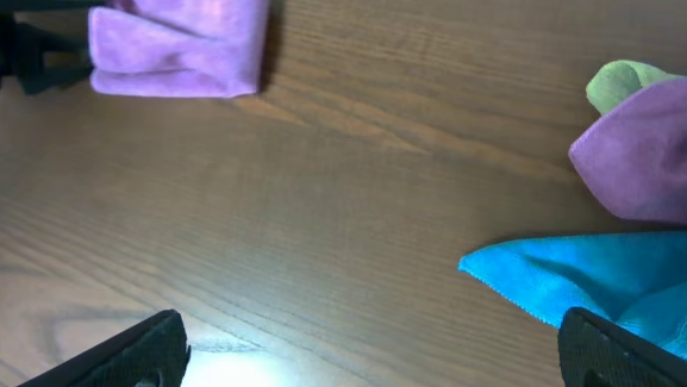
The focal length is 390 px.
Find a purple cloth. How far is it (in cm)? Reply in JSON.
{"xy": [175, 33], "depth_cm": 32.8}
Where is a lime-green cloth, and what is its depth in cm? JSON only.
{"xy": [625, 75], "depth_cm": 29.1}
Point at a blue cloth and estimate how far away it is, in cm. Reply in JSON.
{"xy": [662, 281], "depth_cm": 25.6}
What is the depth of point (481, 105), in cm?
31.8
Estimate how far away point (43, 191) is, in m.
0.341
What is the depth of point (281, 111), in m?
0.335
